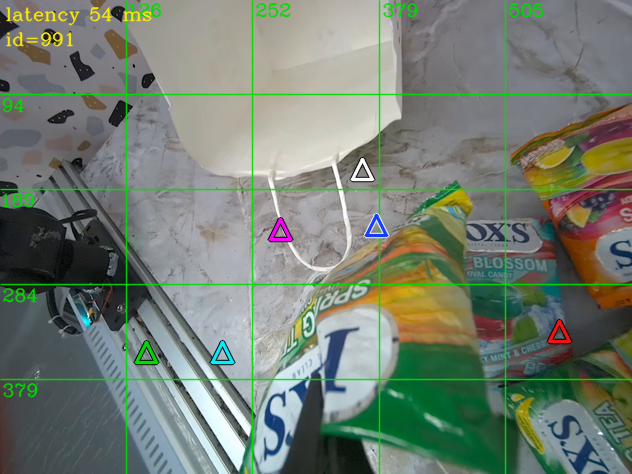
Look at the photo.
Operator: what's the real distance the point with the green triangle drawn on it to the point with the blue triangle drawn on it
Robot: approximately 348 millimetres
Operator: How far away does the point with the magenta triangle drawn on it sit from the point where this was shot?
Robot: approximately 357 millimetres
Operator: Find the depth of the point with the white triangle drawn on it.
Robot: approximately 340 millimetres
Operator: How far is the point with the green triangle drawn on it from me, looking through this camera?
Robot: approximately 372 millimetres
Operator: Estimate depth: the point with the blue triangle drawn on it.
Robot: approximately 313 millimetres
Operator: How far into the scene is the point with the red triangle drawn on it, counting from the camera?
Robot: approximately 214 millimetres
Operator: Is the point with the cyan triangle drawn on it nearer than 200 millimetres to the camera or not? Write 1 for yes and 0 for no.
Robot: 0
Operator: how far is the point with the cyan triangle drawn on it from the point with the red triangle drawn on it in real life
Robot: approximately 346 millimetres
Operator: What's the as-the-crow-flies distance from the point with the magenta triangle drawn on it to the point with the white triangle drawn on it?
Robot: approximately 130 millimetres
